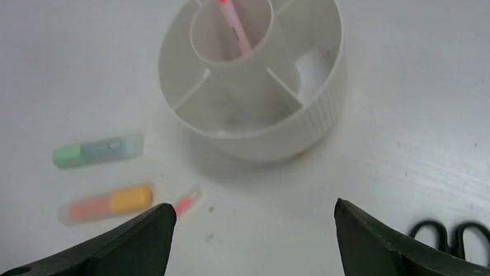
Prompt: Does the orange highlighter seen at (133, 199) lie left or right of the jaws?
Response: left

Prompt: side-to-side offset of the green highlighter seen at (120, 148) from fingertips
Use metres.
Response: left by 0.155

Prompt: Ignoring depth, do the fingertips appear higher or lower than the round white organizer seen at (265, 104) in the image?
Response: lower

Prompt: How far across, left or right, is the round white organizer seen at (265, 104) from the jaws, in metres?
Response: right by 0.005

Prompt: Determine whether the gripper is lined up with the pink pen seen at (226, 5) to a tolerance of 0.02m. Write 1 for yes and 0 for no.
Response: 0

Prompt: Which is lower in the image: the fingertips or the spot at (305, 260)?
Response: the spot at (305, 260)

